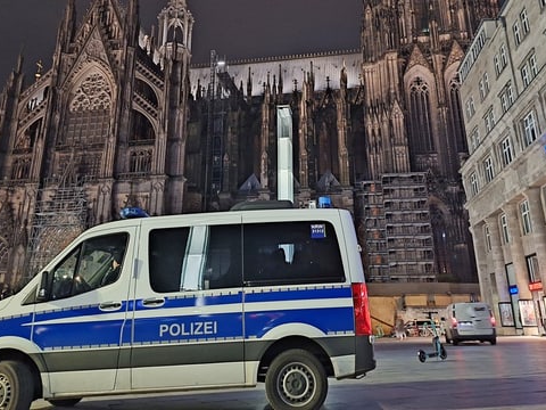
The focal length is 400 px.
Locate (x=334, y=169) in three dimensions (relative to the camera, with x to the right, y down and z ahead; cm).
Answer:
(644, -376, 4286)

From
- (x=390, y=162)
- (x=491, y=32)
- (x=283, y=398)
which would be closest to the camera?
(x=283, y=398)

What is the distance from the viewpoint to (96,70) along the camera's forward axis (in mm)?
41481

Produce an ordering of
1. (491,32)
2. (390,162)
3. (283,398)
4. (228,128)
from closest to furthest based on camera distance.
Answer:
(283,398)
(491,32)
(390,162)
(228,128)

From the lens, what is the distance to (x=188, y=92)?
41073 mm

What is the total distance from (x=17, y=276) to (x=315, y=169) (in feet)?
95.2

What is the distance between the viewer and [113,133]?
37.4 m

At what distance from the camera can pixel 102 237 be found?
4.70 metres

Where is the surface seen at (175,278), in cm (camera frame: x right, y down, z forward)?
(-108, 81, 439)

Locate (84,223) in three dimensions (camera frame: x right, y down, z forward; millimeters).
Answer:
(-16758, 1666, 34877)

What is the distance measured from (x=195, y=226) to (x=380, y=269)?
31.5 metres

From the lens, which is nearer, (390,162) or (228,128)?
(390,162)

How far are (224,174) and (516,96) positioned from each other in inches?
1029

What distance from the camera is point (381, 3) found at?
42.0 metres

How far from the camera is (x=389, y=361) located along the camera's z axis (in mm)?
9582

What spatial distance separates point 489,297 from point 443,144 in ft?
53.2

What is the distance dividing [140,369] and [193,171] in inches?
1508

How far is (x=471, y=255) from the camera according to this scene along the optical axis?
1349 inches

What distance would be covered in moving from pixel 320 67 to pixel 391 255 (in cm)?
3431

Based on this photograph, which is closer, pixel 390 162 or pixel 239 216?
pixel 239 216

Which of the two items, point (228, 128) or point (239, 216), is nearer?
point (239, 216)

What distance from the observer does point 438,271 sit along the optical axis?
112ft

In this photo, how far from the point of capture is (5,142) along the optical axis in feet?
128
